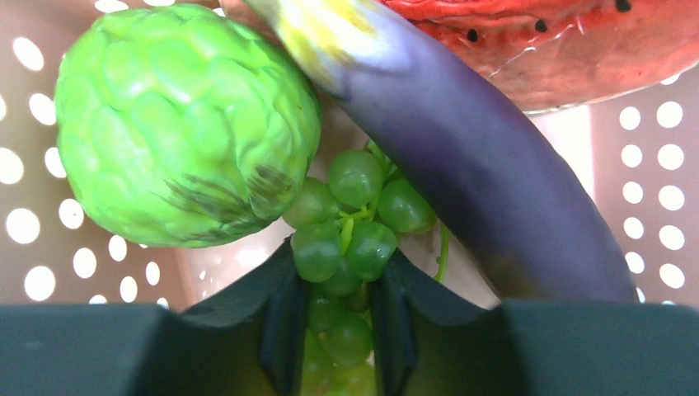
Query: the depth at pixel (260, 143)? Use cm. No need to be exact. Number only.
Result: 9
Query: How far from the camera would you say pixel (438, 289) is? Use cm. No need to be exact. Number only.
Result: 9
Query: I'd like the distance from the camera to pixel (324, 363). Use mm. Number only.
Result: 118
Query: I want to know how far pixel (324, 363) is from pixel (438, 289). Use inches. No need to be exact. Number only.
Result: 2
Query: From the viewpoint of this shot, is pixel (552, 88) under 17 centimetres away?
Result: yes
